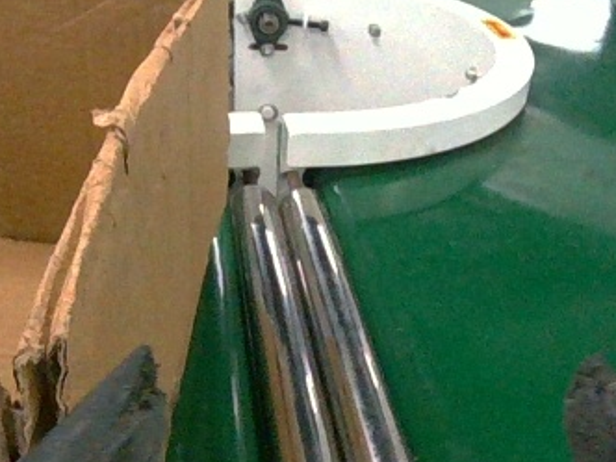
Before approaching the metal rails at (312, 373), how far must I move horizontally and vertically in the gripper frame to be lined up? left by 0.1 inches, then down by 9.0 inches
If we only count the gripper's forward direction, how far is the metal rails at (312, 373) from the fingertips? 9.6 inches
